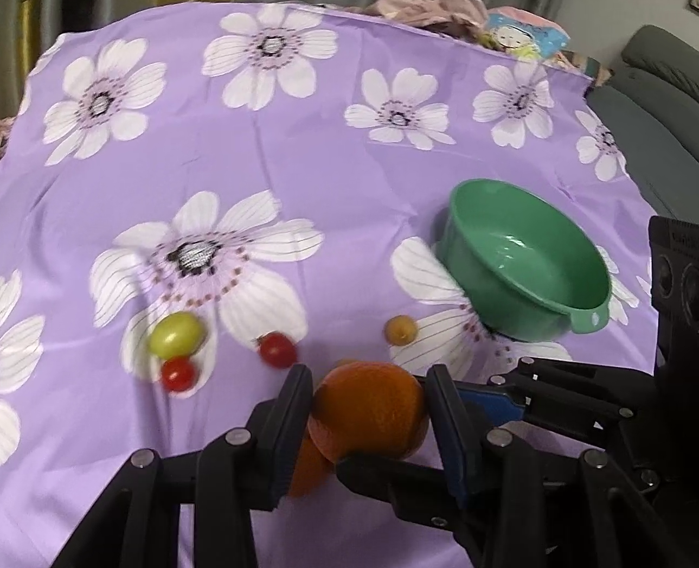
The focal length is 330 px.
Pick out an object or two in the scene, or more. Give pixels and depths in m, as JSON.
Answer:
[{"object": "orange", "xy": [372, 408], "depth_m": 0.102}, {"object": "flowered desk", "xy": [318, 153], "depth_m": 0.465}]

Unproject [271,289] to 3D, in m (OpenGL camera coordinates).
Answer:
(-0.068, -0.005, -0.288)

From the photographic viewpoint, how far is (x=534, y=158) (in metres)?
0.67

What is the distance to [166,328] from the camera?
21.9 centimetres

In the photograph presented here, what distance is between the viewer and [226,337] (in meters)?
0.26

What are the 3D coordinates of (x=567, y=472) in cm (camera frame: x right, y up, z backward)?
(5.4, -4.8, -6.1)

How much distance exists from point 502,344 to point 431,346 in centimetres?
8.0

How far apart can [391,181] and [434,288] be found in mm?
199

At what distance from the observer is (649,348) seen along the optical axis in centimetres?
34.6

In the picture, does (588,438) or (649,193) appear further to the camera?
(649,193)

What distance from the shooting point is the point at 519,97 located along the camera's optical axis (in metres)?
0.60

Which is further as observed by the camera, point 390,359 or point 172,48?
point 172,48

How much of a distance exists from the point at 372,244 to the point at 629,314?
43.8cm

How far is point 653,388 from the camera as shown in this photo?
0.318 feet

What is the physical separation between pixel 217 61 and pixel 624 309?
79.8 centimetres

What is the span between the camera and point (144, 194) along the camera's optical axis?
0.35 m

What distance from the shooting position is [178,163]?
398 millimetres

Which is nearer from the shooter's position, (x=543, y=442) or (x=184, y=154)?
(x=543, y=442)
